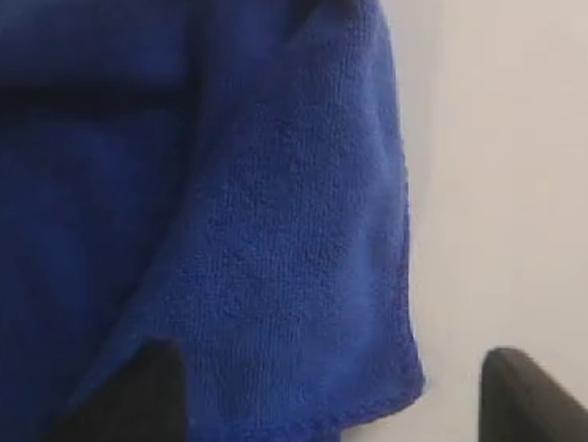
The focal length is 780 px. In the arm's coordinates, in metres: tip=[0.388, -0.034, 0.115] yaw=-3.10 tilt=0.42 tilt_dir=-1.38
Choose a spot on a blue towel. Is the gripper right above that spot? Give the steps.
Blue towel: pixel (112, 131)
Going straight down, the gripper lands at: (340, 348)
Gap right in the picture ≈ -0.063 m
Gap up in the picture ≈ 0.054 m
Picture right, in the arm's axes = (cos(yaw), sin(yaw)) = (cos(-3.10), sin(-3.10)) = (-0.999, -0.042)
Picture up, in the arm's axes = (-sin(yaw), cos(yaw)) = (0.042, -0.999)
Move = gap right · picture right + gap up · picture up = -0.063 · (-0.999, -0.042) + 0.054 · (0.042, -0.999) = (0.065, -0.051) m
Target = tip + move = (0.388, -0.034) + (0.065, -0.051) = (0.453, -0.085) m
Length of the move = √(0.065² + (-0.051)²) = 0.083 m
Lined up (within 0.02 m)? 0.083 ≥ 0.02, so no
